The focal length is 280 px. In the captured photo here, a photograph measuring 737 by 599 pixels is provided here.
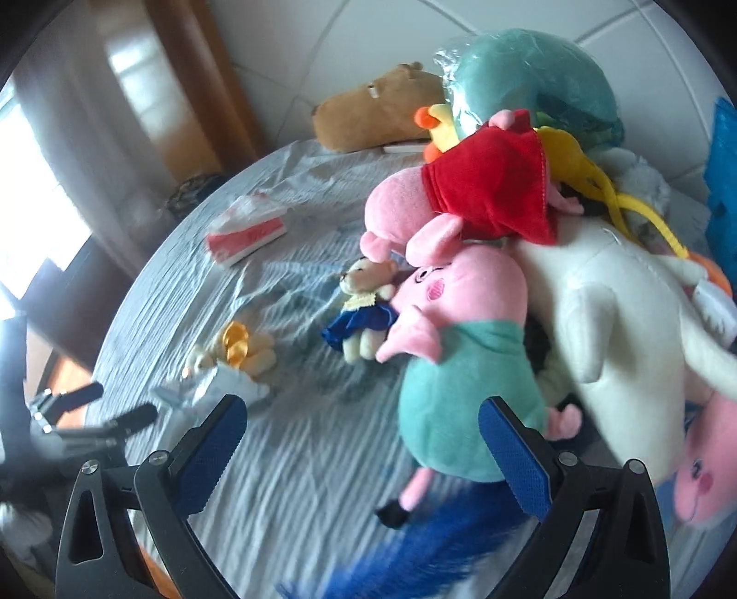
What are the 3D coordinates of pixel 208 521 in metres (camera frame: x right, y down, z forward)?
(-0.153, 0.204, 0.193)

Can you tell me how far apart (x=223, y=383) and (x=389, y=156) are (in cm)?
47.7

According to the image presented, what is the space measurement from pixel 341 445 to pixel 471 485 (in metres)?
0.112

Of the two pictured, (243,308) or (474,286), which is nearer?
(474,286)

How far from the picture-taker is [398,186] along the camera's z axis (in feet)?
0.725

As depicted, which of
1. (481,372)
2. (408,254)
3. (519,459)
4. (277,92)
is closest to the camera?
(519,459)

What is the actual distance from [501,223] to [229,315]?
322 mm

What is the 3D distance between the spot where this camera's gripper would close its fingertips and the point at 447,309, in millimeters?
89

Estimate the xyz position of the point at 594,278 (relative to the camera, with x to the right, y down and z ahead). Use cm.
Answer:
(15.5, -2.5, 14.3)

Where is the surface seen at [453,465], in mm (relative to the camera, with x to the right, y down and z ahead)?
(54, 89, 146)

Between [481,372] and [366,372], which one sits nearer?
[481,372]

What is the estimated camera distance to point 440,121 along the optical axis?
0.339 metres

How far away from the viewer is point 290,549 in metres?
0.174

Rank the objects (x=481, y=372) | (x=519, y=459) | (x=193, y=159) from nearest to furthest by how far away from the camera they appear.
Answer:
1. (x=519, y=459)
2. (x=481, y=372)
3. (x=193, y=159)

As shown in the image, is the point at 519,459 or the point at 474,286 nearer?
the point at 519,459

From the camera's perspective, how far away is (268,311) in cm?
32.1

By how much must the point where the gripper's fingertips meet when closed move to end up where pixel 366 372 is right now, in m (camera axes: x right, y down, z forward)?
(0.001, 0.015, 0.126)

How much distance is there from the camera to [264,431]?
24.0cm

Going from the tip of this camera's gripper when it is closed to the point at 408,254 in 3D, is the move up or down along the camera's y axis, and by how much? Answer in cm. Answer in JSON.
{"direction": "up", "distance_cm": 8.5}

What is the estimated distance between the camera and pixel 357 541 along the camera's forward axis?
0.172 metres

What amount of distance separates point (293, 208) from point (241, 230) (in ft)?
0.378

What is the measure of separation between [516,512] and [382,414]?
139mm

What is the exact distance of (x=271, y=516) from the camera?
0.632 ft

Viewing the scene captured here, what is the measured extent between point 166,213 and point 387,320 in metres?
1.171

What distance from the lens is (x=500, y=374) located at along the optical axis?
0.496ft

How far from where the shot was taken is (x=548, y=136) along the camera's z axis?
174 mm

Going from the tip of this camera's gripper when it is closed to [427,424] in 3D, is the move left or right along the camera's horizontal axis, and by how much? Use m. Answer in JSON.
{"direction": "right", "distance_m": 0.036}
